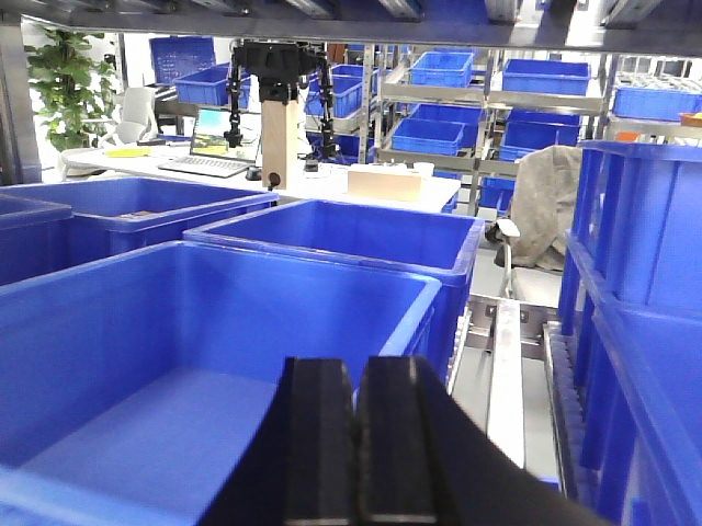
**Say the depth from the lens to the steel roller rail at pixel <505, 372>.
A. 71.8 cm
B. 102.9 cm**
A

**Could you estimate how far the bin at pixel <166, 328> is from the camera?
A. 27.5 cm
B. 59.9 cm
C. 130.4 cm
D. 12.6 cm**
B

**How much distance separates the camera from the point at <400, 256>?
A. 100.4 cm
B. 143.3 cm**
A

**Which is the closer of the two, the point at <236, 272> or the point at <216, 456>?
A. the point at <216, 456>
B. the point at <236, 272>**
A

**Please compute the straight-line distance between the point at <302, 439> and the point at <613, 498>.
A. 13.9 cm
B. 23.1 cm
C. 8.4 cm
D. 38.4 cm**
D

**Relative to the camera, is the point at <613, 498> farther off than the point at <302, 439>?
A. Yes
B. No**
A

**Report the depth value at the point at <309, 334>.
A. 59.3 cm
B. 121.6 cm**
A

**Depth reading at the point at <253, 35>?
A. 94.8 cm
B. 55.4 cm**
A

